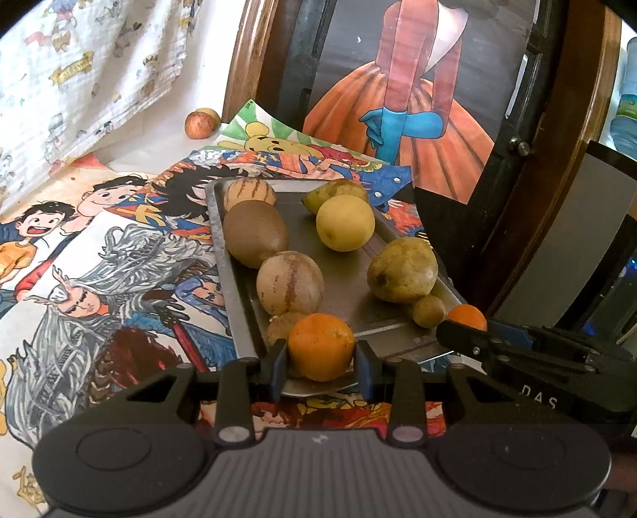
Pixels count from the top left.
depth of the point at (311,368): 5.5 inches
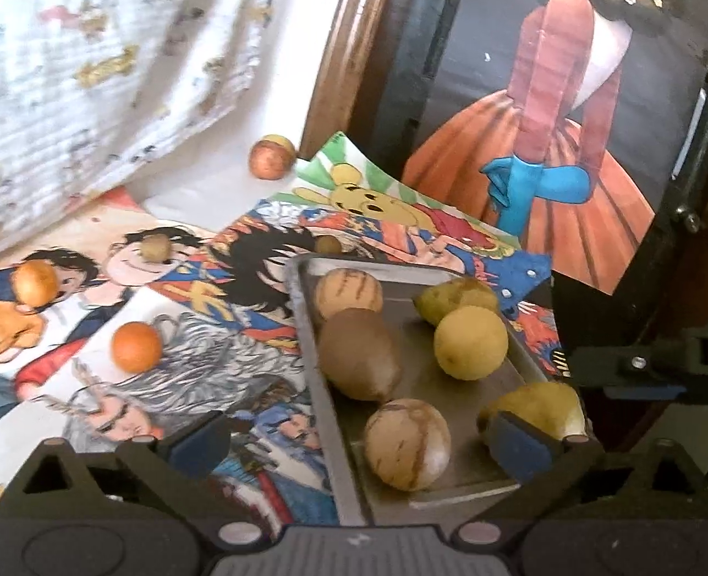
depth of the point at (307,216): 19.4 inches
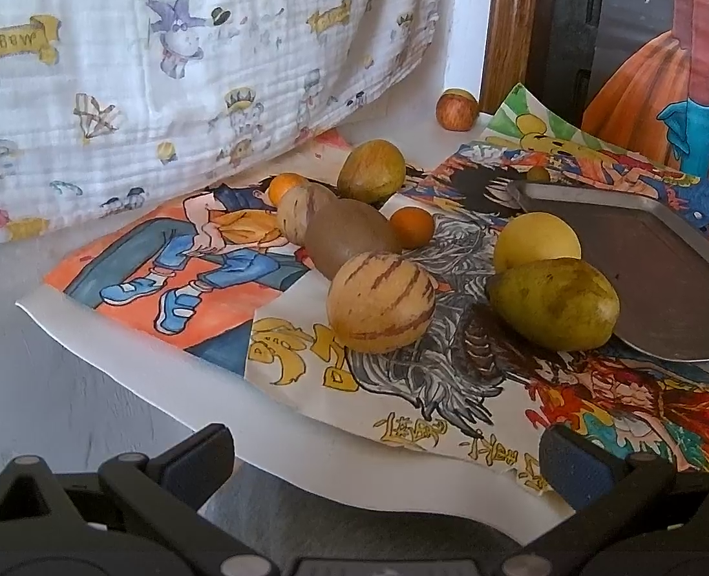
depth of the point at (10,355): 9.1 inches
